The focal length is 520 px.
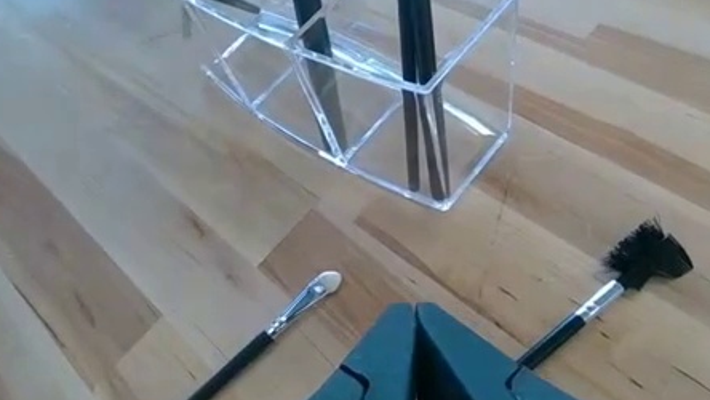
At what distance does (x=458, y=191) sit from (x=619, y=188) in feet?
0.222

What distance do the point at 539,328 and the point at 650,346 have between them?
3.9cm

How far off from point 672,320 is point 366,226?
0.416 feet

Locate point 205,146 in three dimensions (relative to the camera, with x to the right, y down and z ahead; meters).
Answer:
(-0.080, -0.028, 0.285)

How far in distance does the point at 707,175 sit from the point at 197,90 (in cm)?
26.3

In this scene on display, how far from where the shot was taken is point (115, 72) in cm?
33.6

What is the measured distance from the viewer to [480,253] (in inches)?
8.52

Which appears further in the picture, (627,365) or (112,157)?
(112,157)

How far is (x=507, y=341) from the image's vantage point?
19.5cm

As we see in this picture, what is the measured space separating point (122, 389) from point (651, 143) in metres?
0.254

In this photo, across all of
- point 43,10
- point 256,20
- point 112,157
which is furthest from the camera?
point 43,10

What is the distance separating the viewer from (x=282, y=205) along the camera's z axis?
25.3cm

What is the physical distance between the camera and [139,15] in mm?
362

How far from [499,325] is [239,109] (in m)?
0.182

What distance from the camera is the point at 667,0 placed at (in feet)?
0.863

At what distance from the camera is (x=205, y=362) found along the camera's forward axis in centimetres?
22.0

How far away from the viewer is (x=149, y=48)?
1.118 feet

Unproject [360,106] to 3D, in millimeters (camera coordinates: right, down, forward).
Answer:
(3, -48, 273)

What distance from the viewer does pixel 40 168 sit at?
306 millimetres

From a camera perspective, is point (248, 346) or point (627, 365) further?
point (248, 346)

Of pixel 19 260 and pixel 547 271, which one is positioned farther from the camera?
pixel 19 260

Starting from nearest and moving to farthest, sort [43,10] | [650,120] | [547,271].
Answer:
[547,271] < [650,120] < [43,10]

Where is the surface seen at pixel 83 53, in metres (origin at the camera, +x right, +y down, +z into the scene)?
(-0.179, -0.096, 0.355)
